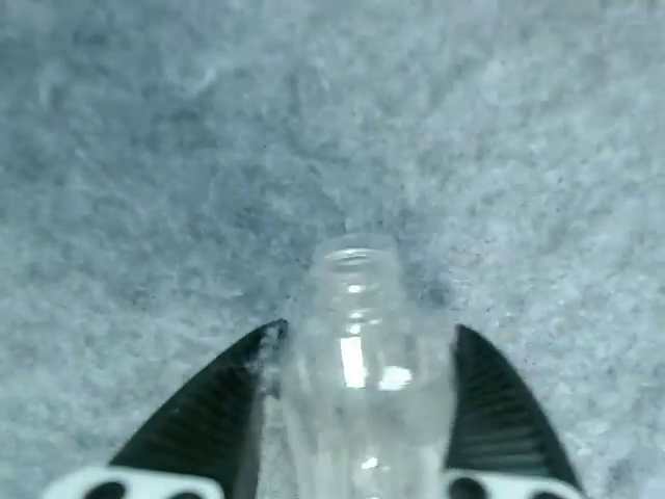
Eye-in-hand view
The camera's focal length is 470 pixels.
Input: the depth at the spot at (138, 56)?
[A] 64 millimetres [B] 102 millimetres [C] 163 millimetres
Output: B
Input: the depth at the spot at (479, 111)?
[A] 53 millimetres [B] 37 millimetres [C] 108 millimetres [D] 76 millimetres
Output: C
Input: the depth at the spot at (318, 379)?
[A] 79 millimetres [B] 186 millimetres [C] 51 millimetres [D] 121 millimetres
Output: D
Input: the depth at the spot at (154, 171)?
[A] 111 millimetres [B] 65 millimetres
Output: A
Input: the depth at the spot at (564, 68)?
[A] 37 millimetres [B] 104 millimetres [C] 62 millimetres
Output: B
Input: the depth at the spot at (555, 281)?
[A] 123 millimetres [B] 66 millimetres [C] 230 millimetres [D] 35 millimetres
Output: A
